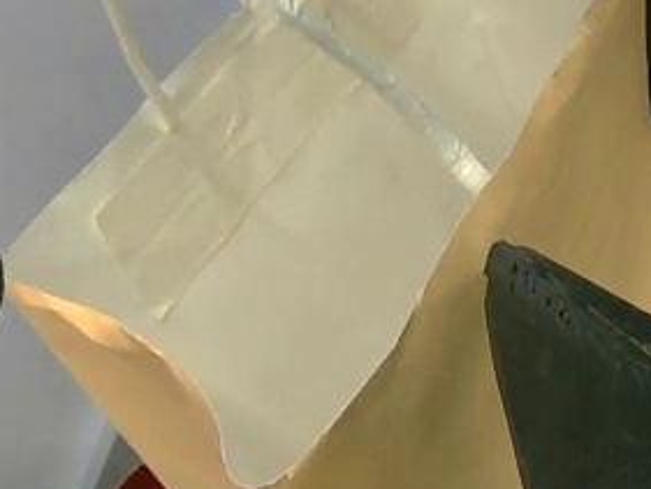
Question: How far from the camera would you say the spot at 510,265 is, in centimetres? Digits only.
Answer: 14.3

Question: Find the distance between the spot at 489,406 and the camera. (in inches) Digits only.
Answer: 6.9

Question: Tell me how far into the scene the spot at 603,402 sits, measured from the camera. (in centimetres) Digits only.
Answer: 10.7

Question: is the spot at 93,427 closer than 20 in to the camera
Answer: no

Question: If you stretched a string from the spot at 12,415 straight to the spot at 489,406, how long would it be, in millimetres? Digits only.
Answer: 763

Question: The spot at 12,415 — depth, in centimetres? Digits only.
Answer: 85.3

